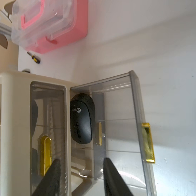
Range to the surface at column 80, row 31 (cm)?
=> I'd estimate 35.8cm.
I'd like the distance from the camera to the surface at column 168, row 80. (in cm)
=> Roughly 27.4cm from the viewpoint.
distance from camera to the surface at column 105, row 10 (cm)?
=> Roughly 35.0cm from the viewpoint.
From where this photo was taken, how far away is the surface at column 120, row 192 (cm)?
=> Looks like 6.8cm.
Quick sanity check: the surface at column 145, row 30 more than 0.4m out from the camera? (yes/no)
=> no
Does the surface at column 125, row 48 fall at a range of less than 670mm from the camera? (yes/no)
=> yes
